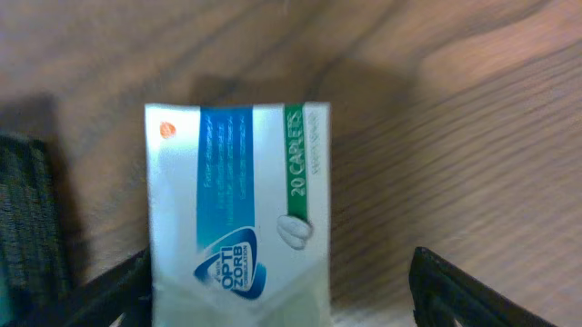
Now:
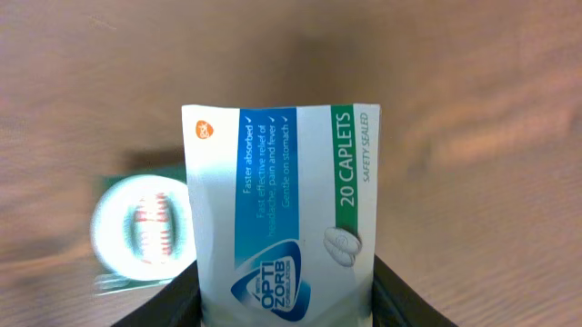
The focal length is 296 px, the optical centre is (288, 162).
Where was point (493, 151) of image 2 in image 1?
[522, 55]
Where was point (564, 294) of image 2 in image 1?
out of view
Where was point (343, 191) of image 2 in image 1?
moved
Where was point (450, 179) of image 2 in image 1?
[457, 110]
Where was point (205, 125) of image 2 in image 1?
moved
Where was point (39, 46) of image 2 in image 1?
out of view
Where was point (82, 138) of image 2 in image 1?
out of view
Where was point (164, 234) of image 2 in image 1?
out of view
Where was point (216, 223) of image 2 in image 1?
moved
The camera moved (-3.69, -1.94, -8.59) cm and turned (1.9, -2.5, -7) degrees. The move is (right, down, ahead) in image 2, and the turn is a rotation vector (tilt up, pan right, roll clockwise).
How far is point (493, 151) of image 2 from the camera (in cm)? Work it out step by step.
Match in image 1: (522, 55)
Lens distortion: small
Without the rotation = (522, 55) rotated by (-1.9, 2.5, 7) degrees = (552, 93)
Shift in x = 552 - 493 = 59 px
Pixels from centre = 552 - 288 = 264 px
Depth = (focal length * move right - pixels from centre * move ahead) / shift = (296 * (-3.69) - 264 * (-8.59)) / 59 = (-1092.24 - (-2267.76)) / 59 = 1175.52 / 59 = 19.9 cm
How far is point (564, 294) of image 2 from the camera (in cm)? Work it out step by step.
Match in image 1: out of view, so can't triangulate
Depth ~ 18.9 cm
